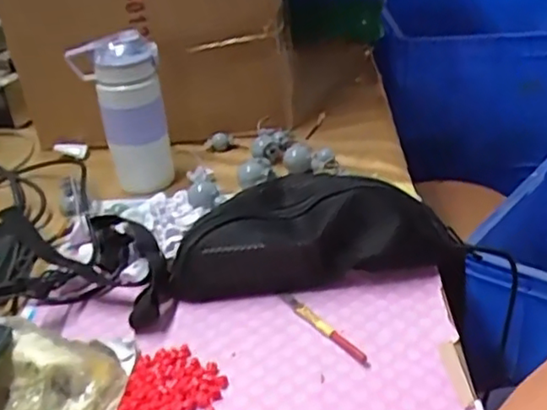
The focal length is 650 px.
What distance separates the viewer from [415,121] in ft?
4.659

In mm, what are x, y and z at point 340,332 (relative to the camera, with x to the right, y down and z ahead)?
(59, 113, 570)

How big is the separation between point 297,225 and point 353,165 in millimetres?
273

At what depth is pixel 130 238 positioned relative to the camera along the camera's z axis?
2.278 ft

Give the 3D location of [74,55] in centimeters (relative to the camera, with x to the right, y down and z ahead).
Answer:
(-27.5, -20.8, 92.1)

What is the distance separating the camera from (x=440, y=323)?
0.574 m

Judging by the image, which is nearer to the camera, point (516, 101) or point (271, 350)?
point (271, 350)

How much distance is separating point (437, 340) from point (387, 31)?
1118 millimetres

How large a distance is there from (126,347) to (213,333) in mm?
77

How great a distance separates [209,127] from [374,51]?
589mm

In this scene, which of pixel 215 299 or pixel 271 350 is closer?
pixel 271 350

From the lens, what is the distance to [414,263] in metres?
0.630

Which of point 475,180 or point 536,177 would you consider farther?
point 475,180

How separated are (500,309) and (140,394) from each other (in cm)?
56.1

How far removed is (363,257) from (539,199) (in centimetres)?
73.1

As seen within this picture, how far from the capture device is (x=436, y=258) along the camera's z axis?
63.0cm

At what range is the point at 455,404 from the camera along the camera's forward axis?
490mm

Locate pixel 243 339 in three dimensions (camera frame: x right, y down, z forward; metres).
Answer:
(-0.026, 0.120, 0.580)

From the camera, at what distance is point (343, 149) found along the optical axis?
913 mm

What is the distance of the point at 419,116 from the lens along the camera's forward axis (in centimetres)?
142.4

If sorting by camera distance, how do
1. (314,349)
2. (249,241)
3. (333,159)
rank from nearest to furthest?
(314,349) → (249,241) → (333,159)

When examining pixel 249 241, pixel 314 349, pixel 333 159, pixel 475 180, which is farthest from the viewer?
pixel 475 180

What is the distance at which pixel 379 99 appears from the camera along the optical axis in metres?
1.149
